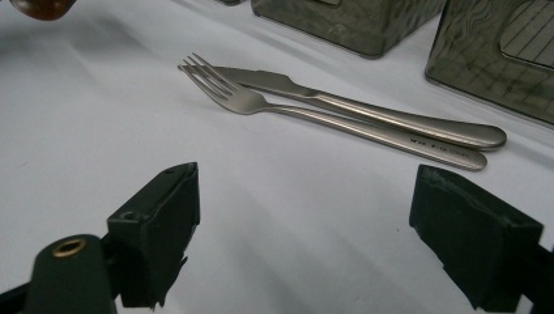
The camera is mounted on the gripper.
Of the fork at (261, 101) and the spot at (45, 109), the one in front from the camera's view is the fork at (261, 101).
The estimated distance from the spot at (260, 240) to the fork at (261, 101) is 9.7 cm.
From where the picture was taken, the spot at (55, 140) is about 19.7 cm away.
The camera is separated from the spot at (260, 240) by 13.3 cm.
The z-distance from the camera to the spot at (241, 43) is 25.4 cm.
